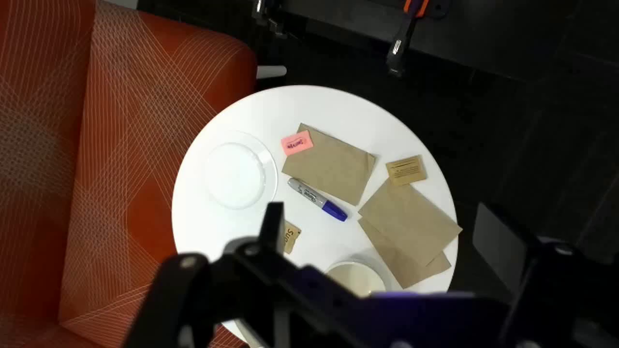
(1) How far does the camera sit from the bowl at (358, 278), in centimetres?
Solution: Seen from the camera, the bowl at (358, 278) lies at a depth of 72.2 centimetres.
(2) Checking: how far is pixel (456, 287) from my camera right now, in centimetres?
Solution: The distance between the lens and pixel (456, 287) is 150.1 centimetres.
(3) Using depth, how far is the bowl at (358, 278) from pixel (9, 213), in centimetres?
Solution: The direct distance between the bowl at (358, 278) and pixel (9, 213) works out to 95.8 centimetres.
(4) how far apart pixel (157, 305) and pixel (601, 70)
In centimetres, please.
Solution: Taking depth into account, pixel (157, 305) and pixel (601, 70) are 156.0 centimetres apart.
